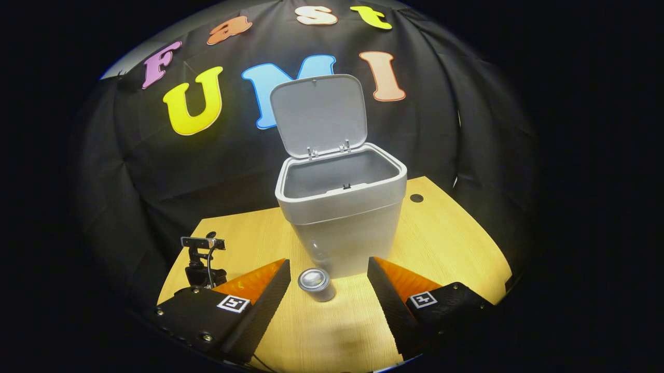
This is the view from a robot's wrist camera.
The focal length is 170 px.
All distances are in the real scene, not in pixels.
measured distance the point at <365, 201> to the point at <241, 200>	58.7 cm
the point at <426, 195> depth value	57.9 cm
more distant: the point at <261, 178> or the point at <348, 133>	The point at <261, 178>
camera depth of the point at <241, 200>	63.0 cm
